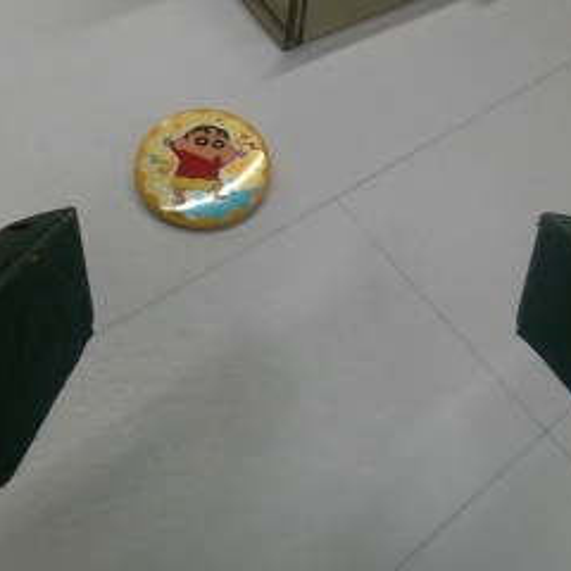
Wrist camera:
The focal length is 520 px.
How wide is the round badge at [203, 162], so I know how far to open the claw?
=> 4.2cm
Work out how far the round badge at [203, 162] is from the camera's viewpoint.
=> 16.4cm
